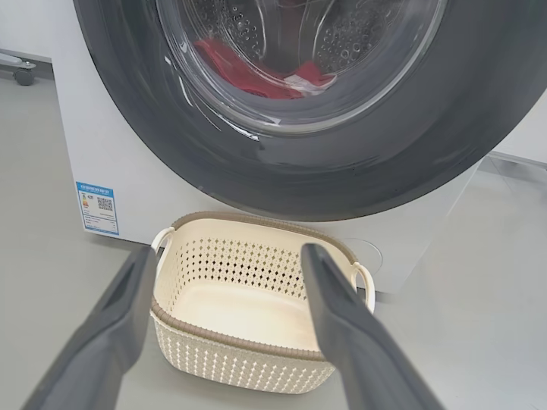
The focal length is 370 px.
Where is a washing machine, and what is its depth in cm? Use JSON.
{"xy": [304, 64], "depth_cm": 49.4}
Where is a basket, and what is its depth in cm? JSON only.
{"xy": [231, 308], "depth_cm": 60.7}
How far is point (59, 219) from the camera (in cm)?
72.2
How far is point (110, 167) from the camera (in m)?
0.567
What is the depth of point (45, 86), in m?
1.158
